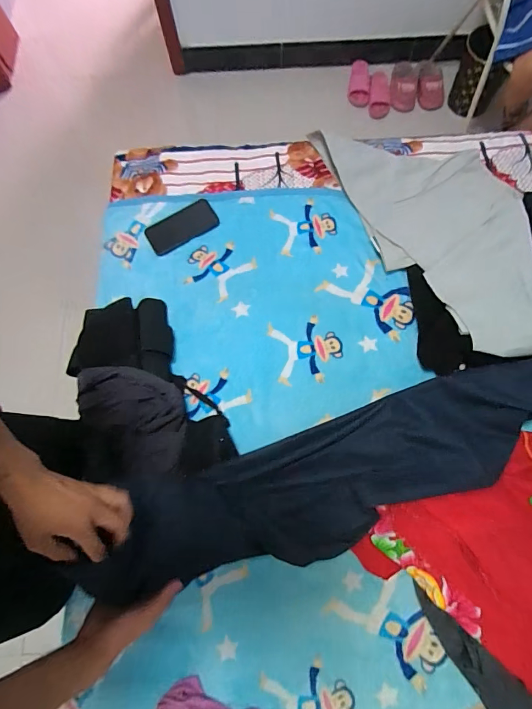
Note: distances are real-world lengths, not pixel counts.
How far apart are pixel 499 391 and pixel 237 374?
1.610 feet

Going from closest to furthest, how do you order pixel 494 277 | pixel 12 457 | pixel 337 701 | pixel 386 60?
1. pixel 12 457
2. pixel 337 701
3. pixel 494 277
4. pixel 386 60

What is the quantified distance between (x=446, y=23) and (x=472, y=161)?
1330mm

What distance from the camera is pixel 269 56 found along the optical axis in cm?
197.4

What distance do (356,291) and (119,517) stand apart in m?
0.641

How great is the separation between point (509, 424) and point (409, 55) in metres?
2.020

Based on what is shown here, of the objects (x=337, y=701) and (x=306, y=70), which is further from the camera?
(x=306, y=70)

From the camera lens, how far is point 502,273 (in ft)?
2.434

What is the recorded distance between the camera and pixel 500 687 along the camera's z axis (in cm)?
57.6

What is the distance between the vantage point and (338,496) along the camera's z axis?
658 millimetres

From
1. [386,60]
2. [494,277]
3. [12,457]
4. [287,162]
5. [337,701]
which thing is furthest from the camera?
[386,60]

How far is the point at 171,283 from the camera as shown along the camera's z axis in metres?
0.867

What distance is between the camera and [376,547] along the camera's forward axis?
632mm

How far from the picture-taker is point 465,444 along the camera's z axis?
0.654m

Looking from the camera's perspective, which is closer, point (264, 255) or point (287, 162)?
point (264, 255)

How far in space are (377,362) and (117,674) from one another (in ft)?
2.431

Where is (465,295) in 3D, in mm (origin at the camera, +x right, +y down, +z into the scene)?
(389, -113, 739)

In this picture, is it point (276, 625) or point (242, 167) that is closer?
point (276, 625)

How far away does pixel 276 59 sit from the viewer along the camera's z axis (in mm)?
2027

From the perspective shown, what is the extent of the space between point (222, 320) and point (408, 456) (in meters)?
0.457

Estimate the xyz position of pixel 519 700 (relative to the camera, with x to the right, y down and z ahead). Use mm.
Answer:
(399, 547, 566)

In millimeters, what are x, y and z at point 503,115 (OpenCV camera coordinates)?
(968, -972, 1577)

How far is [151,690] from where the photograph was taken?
24.30 inches
